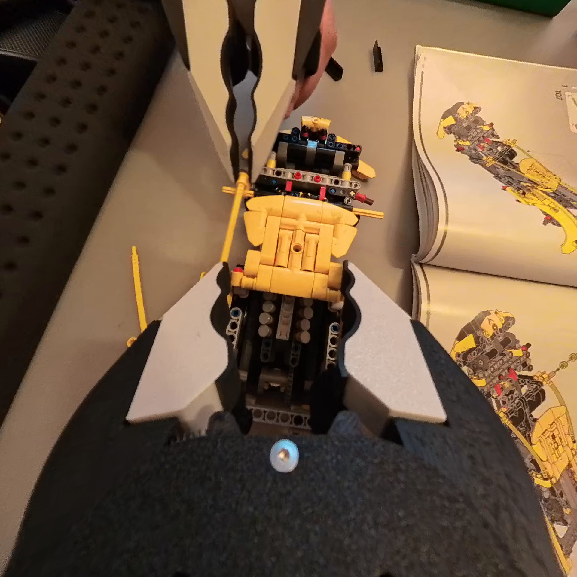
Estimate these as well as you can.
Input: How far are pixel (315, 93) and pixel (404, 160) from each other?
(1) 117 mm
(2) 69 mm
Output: 1
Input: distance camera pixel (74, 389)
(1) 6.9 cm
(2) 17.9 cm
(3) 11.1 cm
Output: 2
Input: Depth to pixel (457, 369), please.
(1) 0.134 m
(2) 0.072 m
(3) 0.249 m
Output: 2
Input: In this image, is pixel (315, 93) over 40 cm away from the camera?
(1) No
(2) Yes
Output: 1
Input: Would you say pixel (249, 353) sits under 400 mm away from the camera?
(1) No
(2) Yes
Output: 2
